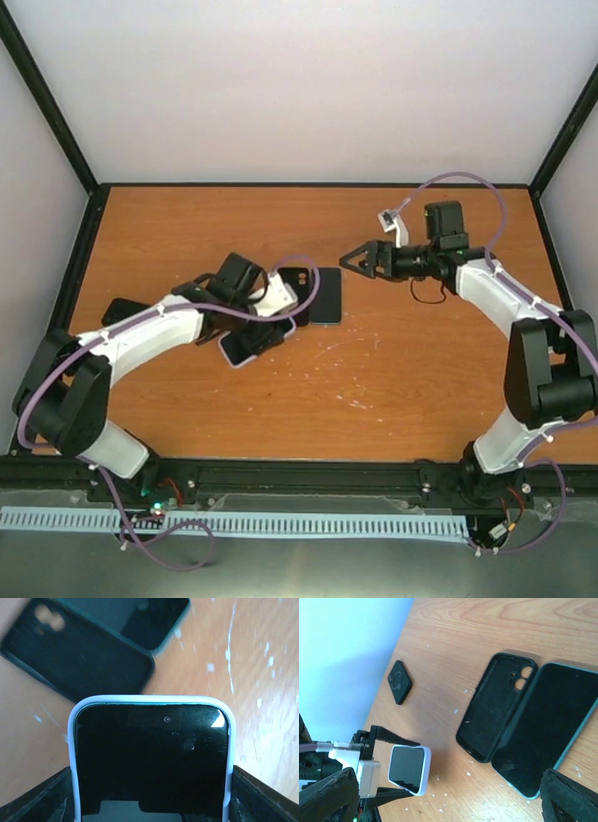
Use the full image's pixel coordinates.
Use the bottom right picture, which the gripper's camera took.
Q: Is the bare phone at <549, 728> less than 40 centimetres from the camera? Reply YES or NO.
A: YES.
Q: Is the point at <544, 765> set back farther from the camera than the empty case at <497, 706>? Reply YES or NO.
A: NO.
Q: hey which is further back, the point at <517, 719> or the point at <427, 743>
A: The point at <427, 743>.
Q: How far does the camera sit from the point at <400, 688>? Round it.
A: Roughly 51 centimetres.
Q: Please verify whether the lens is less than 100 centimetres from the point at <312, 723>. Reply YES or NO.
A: YES.
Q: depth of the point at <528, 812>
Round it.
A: Roughly 21 centimetres.
